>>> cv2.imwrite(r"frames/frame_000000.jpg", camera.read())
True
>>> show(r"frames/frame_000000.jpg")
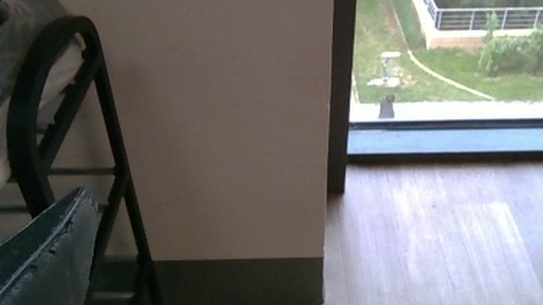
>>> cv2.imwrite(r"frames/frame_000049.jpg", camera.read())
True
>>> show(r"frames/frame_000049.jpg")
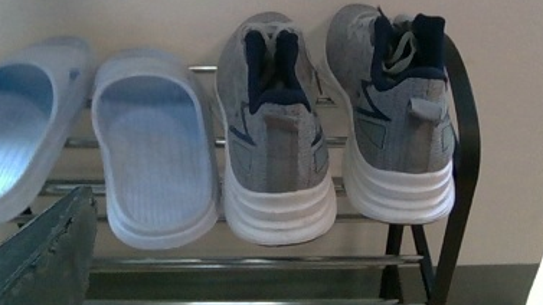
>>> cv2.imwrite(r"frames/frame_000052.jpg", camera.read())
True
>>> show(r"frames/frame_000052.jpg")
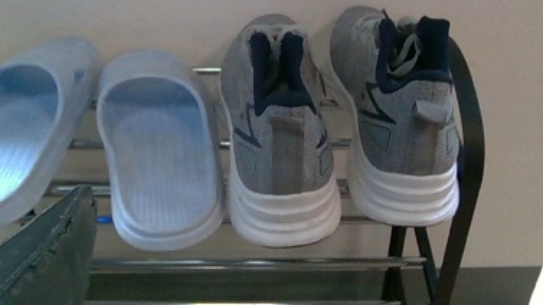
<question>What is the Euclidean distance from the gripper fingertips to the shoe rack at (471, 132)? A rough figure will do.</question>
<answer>36 cm in a straight line.</answer>
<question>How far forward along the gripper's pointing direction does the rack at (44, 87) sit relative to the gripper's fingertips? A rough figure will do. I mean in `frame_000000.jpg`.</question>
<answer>29 cm along the approach axis.</answer>
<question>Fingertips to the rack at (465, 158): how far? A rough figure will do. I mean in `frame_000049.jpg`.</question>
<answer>36 cm from the fingertips.</answer>
